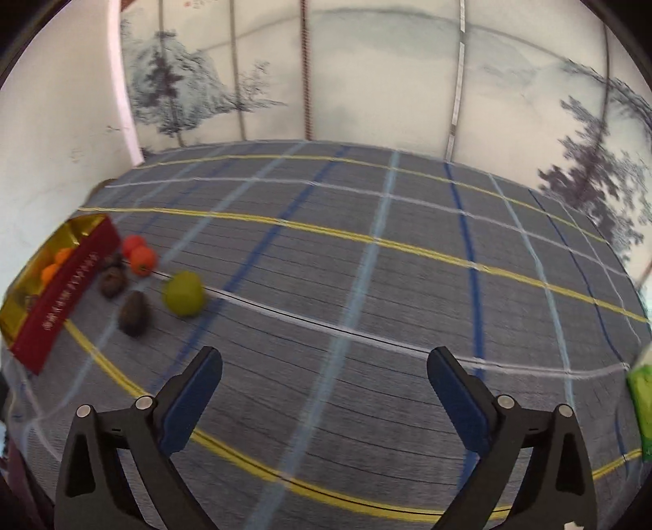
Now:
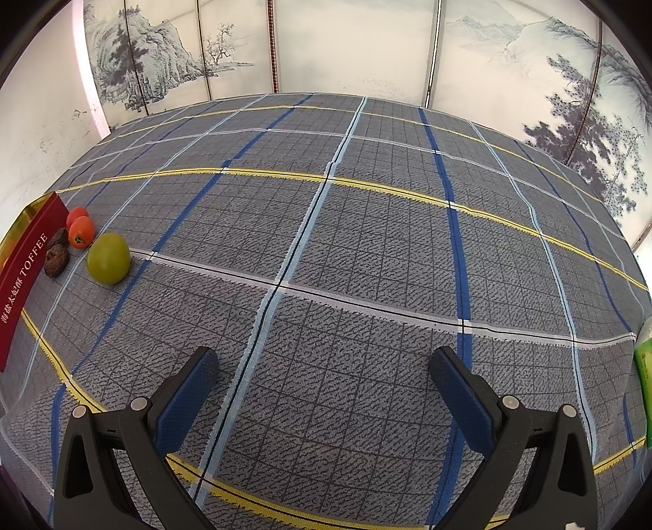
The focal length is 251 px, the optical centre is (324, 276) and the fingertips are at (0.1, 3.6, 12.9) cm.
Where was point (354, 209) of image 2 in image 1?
[397, 268]
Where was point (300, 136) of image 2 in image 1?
[346, 194]
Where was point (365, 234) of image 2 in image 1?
[407, 291]
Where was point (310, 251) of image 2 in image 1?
[366, 303]
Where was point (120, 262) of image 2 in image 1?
[196, 298]
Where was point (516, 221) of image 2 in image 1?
[525, 275]
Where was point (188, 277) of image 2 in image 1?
[265, 320]
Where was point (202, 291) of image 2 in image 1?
[280, 332]
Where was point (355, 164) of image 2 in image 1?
[396, 226]
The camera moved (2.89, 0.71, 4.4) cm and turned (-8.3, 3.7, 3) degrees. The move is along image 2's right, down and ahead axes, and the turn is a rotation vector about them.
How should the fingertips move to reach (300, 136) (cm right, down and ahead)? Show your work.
Match in image 1: (346, 194)
Lens distortion: too large to triangulate
Estimated depth ~ 25.8 cm
Right of the camera ~ -2.8 cm
Down from the camera ~ -16.2 cm
From the fingertips = (right, down, depth) - fingertips = (-2.8, -16.2, 25.8) - (0.1, 3.6, 12.9) = (-2.9, -19.8, 12.9) cm
Between the fingers? no
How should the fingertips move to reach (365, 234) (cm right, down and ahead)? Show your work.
Match in image 1: (407, 291)
Lens distortion: too large to triangulate
Estimated depth ~ 16.1 cm
Right of the camera = (x - centre x) * depth / focal length = (365 - 324) * 16.1 / 251 = 2.6 cm
Down from the camera = (y - centre y) * depth / focal length = (234 - 276) * 16.1 / 251 = -2.7 cm
From the fingertips = (right, down, depth) - fingertips = (2.6, -2.7, 16.1) - (0.1, 3.6, 12.9) = (2.5, -6.3, 3.2) cm
Between the fingers? no
